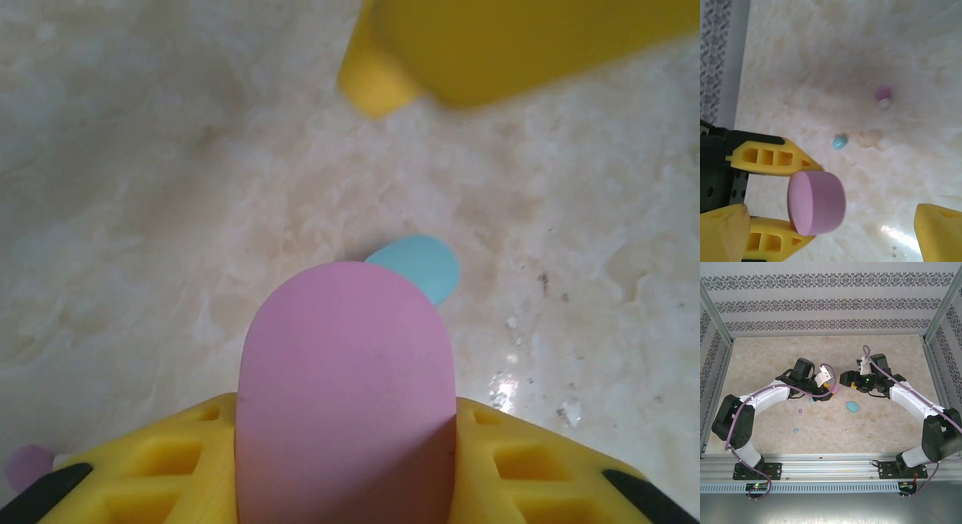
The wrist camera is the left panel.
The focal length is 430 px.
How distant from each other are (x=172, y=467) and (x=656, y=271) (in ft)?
1.075

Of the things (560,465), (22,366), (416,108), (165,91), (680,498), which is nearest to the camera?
(560,465)

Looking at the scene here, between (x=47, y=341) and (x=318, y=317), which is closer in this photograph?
(x=318, y=317)

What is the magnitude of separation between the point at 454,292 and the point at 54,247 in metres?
0.218

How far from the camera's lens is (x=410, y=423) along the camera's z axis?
0.074m

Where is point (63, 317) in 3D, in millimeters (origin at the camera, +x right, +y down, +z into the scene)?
(-136, 25, 207)

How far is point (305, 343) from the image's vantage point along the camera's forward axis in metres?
0.075

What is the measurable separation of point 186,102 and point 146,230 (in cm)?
9.5

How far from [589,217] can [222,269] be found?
0.817 ft

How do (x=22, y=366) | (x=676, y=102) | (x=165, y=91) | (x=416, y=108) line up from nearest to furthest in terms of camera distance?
(x=22, y=366), (x=165, y=91), (x=416, y=108), (x=676, y=102)

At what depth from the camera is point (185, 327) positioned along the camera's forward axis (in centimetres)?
21.6

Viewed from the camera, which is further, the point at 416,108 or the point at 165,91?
the point at 416,108

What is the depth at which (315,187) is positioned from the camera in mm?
266

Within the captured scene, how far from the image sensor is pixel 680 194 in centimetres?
32.6

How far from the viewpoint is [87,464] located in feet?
0.203

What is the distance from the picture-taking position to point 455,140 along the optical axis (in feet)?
0.997

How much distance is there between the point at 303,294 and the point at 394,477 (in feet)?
0.115

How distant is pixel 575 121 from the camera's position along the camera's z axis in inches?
13.28

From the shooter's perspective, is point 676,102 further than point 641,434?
Yes

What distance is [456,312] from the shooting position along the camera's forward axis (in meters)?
0.248

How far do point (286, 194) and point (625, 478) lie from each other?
0.741ft

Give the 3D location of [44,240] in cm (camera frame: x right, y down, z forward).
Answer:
(-15.5, -1.3, 22.1)

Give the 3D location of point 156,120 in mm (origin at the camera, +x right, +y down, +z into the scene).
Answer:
(-115, -90, 265)
